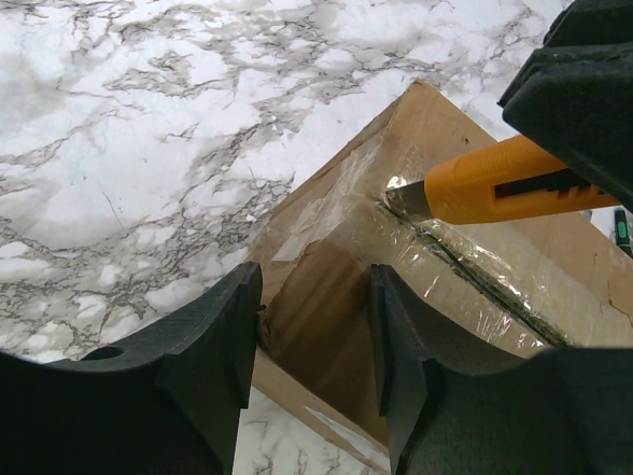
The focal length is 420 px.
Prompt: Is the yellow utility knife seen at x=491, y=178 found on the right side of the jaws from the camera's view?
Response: Yes

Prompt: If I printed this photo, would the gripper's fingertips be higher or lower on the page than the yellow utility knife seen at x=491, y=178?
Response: Lower

